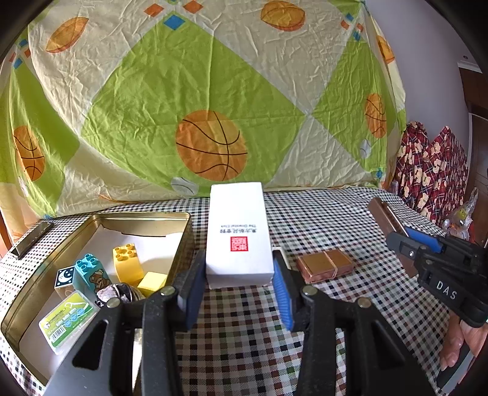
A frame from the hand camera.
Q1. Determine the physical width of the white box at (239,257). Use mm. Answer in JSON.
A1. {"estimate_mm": 39}

